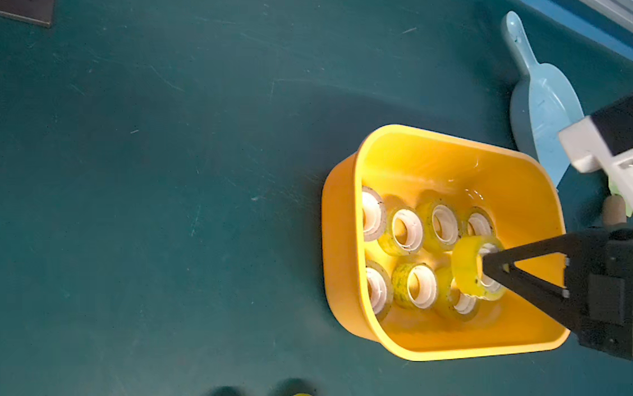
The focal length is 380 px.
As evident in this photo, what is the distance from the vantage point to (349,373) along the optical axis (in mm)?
321

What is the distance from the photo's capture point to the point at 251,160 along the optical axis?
30.2 cm

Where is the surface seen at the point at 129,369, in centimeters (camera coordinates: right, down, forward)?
(-12.2, 10.4, 23.1)

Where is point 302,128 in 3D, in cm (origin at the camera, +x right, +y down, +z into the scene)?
(-1.4, -5.7, 33.4)

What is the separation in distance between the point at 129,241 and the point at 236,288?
0.277 feet

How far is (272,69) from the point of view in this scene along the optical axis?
32.7cm

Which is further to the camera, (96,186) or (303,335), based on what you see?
(303,335)

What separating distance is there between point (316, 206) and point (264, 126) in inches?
3.07

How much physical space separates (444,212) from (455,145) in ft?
0.212

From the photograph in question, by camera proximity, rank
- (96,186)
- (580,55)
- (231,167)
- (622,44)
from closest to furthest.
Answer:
(96,186), (231,167), (580,55), (622,44)

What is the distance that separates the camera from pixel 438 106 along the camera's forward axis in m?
0.436

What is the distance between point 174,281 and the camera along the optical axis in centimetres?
25.5

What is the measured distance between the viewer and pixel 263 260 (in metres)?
0.294

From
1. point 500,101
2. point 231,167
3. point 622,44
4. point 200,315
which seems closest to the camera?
point 200,315

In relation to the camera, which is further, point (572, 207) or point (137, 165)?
point (572, 207)

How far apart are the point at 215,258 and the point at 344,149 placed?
15.3 cm

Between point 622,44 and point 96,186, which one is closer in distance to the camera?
point 96,186

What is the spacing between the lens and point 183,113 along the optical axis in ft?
0.906

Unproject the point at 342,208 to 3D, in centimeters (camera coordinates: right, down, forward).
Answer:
(1.7, 0.7, 29.2)

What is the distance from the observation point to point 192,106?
0.281 metres

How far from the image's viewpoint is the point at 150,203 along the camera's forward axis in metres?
0.253

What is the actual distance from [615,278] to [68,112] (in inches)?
13.86

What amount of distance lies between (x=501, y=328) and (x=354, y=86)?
0.253m
